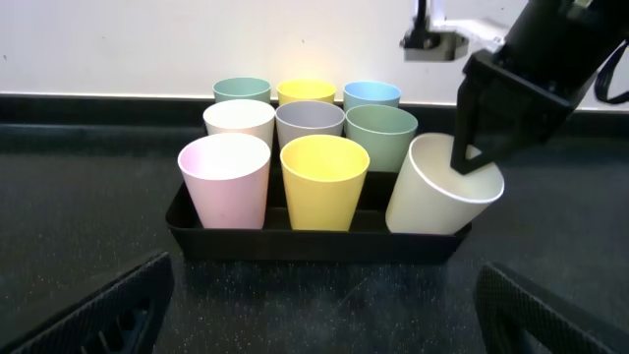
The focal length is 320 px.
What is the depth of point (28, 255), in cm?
28.2
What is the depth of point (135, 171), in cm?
40.2
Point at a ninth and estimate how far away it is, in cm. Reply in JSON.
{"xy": [442, 192], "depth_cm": 23.5}
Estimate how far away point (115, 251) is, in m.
0.290
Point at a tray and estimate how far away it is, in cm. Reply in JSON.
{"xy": [196, 236], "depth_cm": 26.3}
